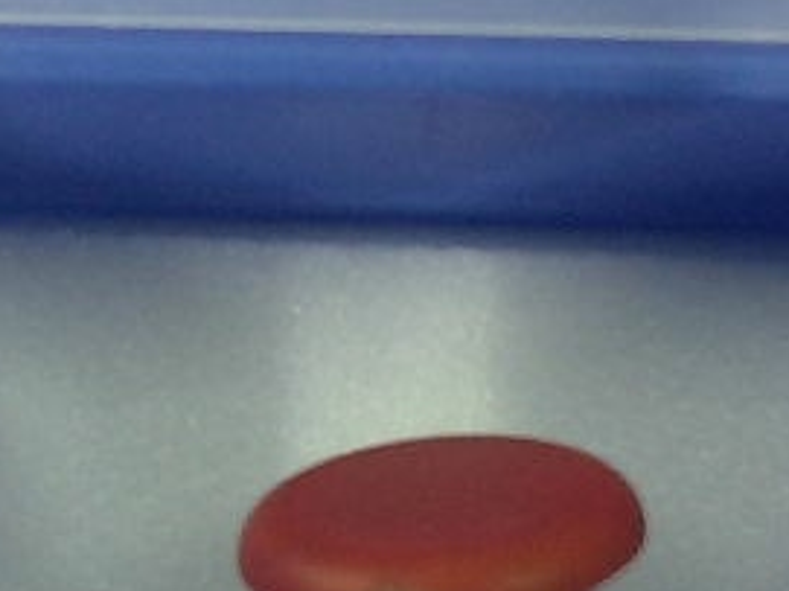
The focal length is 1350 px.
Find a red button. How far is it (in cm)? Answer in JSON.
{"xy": [441, 545], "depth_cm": 13.0}
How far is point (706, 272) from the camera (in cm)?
16.4
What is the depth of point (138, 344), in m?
0.168
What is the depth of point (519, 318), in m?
0.166
